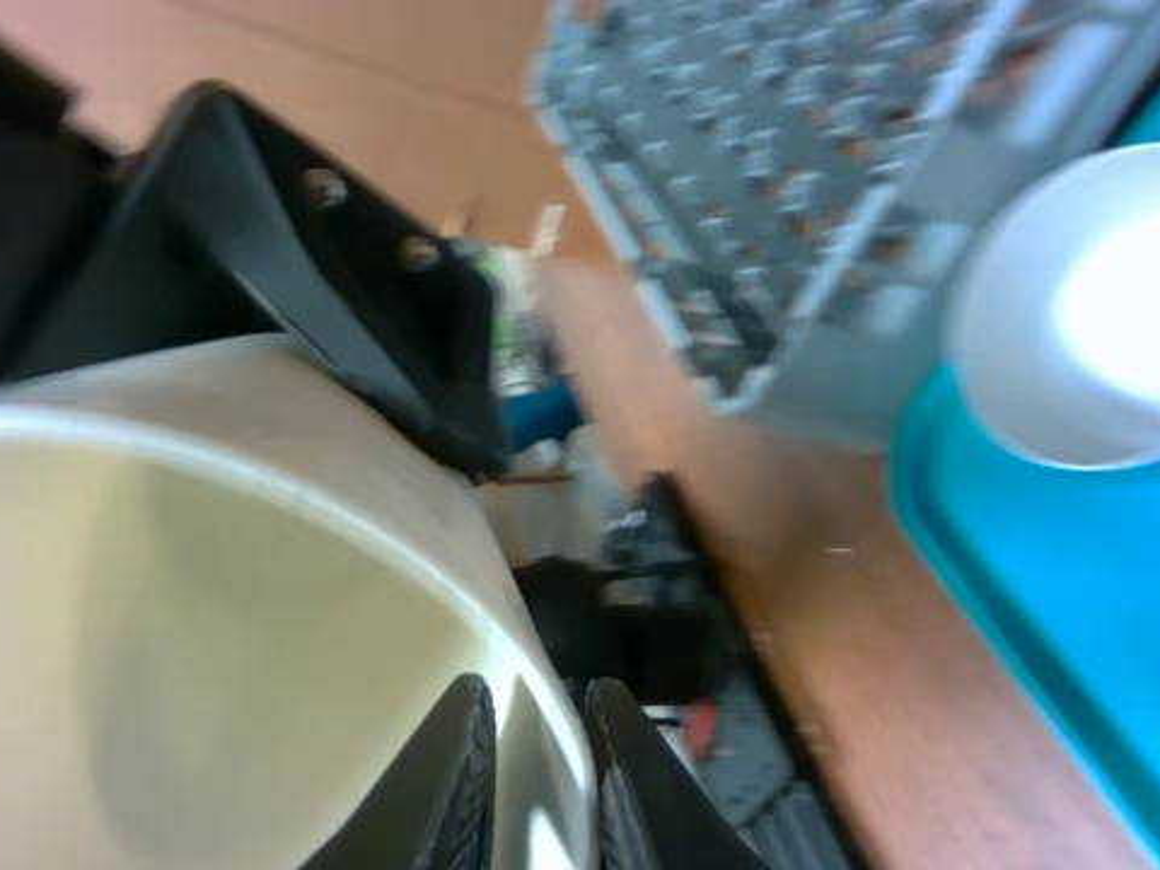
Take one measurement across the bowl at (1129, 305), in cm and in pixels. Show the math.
Actual size ≈ 11.6 cm
Edge pixels: (1124, 149), (1134, 466)
Size in the image = √((1134 − 1124)² + (466 − 149)²) = 317 px
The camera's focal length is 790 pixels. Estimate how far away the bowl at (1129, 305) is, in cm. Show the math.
Depth = focal length × actual size ÷ size in the image = 790 × 11.6 ÷ 317 = 28.9 cm
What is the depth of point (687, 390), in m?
0.598
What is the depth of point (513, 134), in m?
0.863
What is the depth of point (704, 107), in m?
0.572
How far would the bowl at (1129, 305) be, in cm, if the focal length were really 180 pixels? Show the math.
Depth = focal length × actual size ÷ size in the image = 180 × 11.6 ÷ 317 = 6.6 cm
